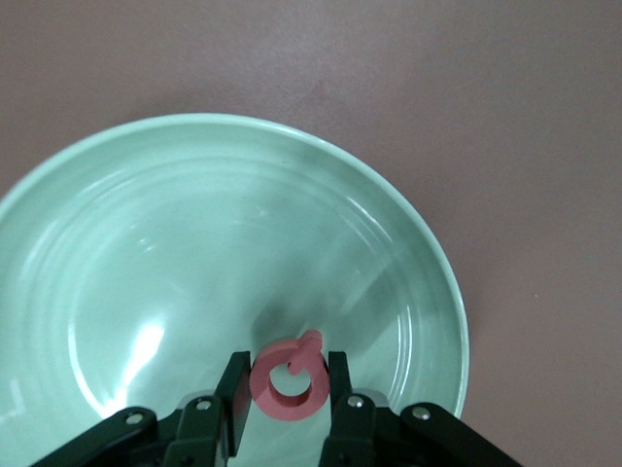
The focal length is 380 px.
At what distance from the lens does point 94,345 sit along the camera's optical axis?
0.163 metres

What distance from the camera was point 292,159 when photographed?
141 millimetres

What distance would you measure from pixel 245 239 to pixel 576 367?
0.551 ft

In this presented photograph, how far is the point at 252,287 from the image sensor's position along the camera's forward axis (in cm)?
16.2

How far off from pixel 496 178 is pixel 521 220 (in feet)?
0.074

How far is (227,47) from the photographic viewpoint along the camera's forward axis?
0.481ft

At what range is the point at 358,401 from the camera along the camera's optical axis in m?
0.115

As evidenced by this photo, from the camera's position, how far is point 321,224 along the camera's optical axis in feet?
0.514

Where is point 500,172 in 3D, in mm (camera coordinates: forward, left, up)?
(160, -80, 27)

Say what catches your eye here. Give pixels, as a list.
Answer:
- red ring-shaped letter (291,377)

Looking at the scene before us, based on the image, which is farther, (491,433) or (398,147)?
(491,433)

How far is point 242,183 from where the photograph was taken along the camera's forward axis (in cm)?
15.1

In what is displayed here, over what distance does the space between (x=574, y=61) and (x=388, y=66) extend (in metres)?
0.077

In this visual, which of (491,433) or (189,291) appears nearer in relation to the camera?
(189,291)

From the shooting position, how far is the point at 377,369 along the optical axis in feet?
0.556

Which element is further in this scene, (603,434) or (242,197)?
(603,434)

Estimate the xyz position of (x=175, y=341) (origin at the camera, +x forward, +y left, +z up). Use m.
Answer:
(0.165, 0.061, -0.047)

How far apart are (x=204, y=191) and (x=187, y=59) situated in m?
0.052
